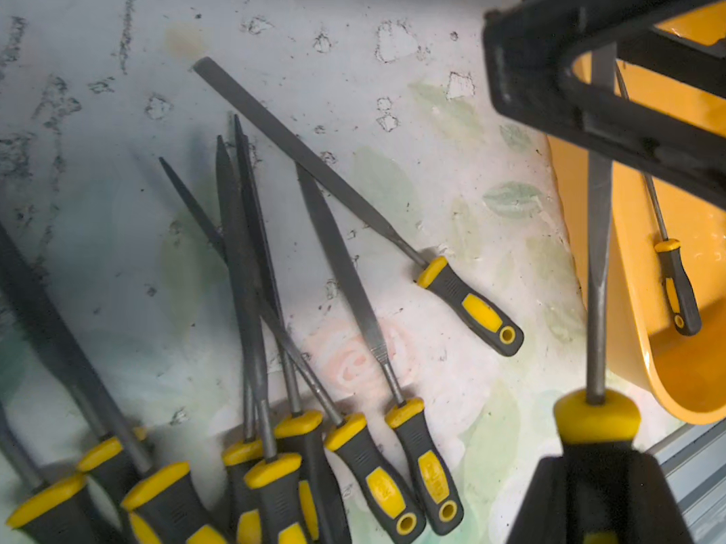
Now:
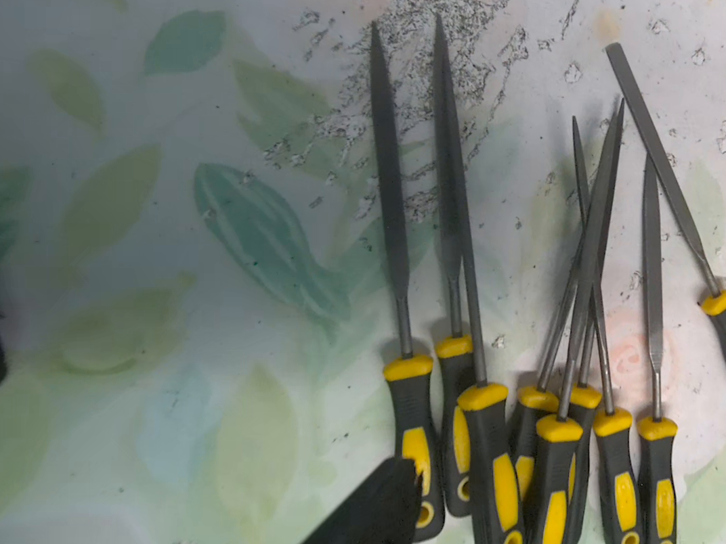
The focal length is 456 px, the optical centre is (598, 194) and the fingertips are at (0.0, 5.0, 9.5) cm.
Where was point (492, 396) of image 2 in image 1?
[161, 482]
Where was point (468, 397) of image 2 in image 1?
[130, 496]
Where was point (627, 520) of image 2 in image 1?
[394, 507]
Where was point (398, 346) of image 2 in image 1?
[23, 484]
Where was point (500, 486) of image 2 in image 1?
out of view
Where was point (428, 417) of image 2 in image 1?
[101, 532]
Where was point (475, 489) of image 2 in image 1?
out of view
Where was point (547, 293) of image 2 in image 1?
[224, 344]
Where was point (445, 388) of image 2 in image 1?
[111, 495]
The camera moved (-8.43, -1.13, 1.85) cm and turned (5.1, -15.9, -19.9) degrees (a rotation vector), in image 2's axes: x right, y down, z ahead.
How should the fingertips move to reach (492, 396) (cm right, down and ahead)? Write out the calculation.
Same point in image 1: (161, 482)
Lens distortion: small
With the camera's turn undone = (161, 482) rotated by (-5.1, 15.9, 19.9) degrees = (283, 351)
Disparity in x = 283 - 492 = -209 px
Pixels from centre = 283 - 598 = -315 px
Depth = (focal length · move right - pixels from centre · move ahead) / disparity = (456 · (-8.43) - (-315) · 1.85) / (-209) = (-3844.08 - (-582.75)) / (-209) = -3261.33 / (-209) = 15.6 cm
Right of the camera ≈ -3.6 cm
Down from the camera ≈ 6.4 cm
Offset = (right, down, depth) - fingertips = (-3.6, 6.4, 15.6) - (0.0, 5.0, 9.5) = (-3.6, 1.4, 6.1) cm
Between the fingers? no
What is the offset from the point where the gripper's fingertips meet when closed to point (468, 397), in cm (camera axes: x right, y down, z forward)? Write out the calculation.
Same point in image 1: (130, 496)
Lens distortion: small
With the camera's turn undone = (130, 496) rotated by (-5.1, 15.9, 19.9) degrees = (261, 351)
Disparity in x = 261 - 468 = -207 px
Pixels from centre = 261 - 598 = -337 px
Depth = (focal length · move right - pixels from centre · move ahead) / disparity = (456 · (-8.43) - (-337) · 1.85) / (-207) = (-3844.08 - (-623.45)) / (-207) = -3220.63 / (-207) = 15.6 cm
Right of the camera ≈ -4.5 cm
Down from the camera ≈ 6.5 cm
Offset = (right, down, depth) - fingertips = (-4.5, 6.5, 15.6) - (0.0, 5.0, 9.5) = (-4.5, 1.5, 6.1) cm
Between the fingers? no
